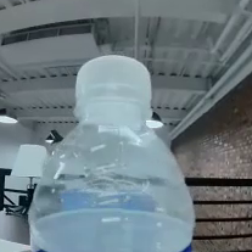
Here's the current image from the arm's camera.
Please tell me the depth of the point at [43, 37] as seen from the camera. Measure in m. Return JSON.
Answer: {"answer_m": 2.32}
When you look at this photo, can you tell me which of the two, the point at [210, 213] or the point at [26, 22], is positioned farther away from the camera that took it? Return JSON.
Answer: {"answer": "point at [210, 213]"}
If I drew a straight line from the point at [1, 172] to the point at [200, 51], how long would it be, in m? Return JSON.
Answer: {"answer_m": 3.21}
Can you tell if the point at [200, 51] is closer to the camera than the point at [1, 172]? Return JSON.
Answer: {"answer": false}
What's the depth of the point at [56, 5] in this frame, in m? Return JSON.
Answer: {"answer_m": 1.97}
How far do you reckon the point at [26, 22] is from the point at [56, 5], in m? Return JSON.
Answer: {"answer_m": 0.44}
